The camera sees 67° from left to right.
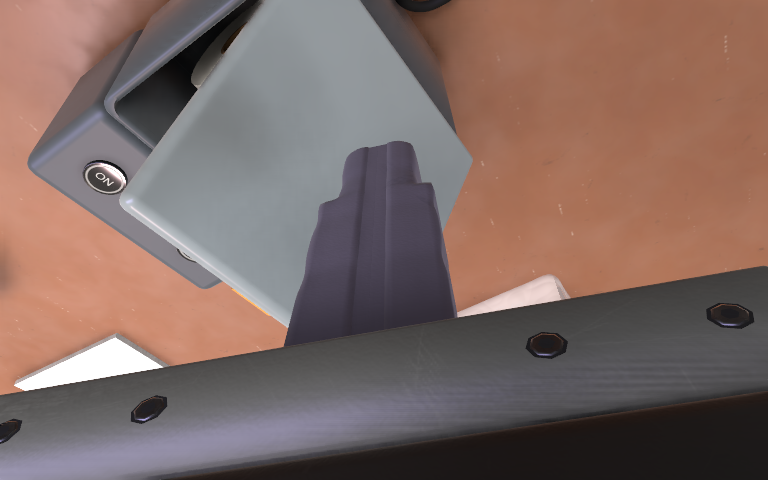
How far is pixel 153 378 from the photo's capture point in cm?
7.9

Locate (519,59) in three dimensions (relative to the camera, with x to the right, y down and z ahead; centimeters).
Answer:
(8.7, -11.6, 37.1)

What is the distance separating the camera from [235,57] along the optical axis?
19.2 centimetres

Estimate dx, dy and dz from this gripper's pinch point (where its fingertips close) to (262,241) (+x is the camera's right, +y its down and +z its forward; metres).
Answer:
(-0.043, 0.020, 0.015)

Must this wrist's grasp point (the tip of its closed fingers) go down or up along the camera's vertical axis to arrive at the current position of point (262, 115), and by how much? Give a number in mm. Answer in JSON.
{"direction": "up", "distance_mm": 24}

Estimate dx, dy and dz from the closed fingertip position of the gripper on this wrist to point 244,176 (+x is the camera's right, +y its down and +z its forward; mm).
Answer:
(-48, -2, 9)

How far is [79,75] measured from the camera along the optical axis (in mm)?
365

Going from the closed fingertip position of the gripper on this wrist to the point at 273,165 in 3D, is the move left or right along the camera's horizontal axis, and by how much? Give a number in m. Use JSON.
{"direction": "left", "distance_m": 0.040}

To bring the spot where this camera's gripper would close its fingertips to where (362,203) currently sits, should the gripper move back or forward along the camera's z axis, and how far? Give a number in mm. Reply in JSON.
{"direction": "back", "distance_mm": 43}

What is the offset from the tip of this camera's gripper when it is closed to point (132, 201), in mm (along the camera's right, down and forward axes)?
(-74, 8, -17)

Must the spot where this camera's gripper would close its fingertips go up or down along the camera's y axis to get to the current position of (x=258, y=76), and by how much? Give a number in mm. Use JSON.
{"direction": "up", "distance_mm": 37}

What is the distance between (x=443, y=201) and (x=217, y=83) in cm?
12.4

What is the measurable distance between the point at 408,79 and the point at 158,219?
5.19 inches

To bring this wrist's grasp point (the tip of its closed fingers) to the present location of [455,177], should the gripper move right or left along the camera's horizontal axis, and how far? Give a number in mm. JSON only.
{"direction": "right", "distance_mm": 34}

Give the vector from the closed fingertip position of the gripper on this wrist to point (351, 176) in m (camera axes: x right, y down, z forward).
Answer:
(-0.010, 0.002, -0.024)

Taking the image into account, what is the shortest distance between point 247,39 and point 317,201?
2.43 inches

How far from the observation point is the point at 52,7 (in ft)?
1.097

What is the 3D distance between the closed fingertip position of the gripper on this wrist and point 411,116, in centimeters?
8.2

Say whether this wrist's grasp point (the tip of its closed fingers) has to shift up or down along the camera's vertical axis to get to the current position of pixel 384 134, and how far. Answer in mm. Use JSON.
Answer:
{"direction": "up", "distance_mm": 25}

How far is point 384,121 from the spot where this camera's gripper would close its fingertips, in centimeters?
6.7
